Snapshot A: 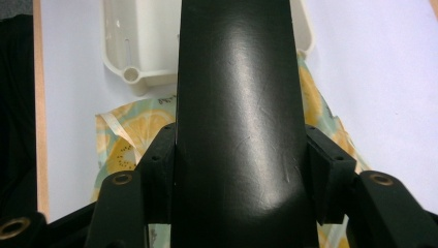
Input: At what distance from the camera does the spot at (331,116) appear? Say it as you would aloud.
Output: sixteen centimetres
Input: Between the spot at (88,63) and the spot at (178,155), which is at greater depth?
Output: the spot at (88,63)
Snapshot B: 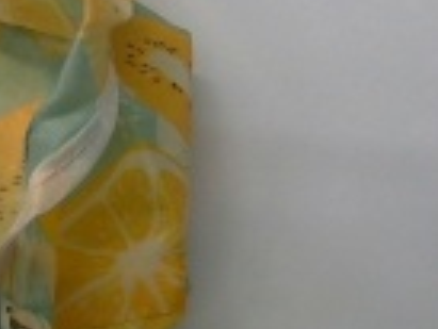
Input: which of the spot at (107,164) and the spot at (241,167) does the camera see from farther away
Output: the spot at (241,167)
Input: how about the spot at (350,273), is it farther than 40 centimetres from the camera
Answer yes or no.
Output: no
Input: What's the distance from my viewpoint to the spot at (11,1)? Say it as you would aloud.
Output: seventeen centimetres
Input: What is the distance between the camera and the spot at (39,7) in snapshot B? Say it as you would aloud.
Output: seventeen centimetres
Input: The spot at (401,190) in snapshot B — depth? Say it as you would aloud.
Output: nineteen centimetres
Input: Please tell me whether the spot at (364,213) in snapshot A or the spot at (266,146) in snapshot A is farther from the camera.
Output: the spot at (266,146) in snapshot A
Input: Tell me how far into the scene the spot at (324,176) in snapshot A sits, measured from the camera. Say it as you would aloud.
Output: seven centimetres
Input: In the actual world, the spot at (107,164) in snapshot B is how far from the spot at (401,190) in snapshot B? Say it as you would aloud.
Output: eight centimetres
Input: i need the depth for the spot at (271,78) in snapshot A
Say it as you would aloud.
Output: nine centimetres
